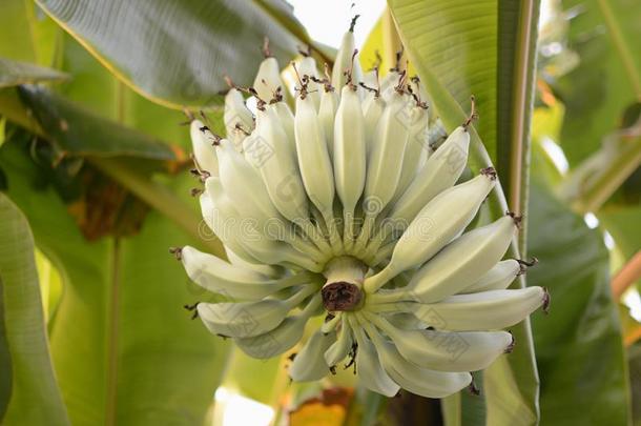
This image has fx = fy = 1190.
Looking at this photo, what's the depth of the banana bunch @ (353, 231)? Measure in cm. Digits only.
103.3
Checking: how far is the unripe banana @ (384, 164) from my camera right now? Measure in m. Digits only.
1.027
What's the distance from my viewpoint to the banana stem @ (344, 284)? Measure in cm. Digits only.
99.7
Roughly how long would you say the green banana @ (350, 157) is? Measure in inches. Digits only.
5.4
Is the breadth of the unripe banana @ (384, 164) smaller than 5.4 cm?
yes
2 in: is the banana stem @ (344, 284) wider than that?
no
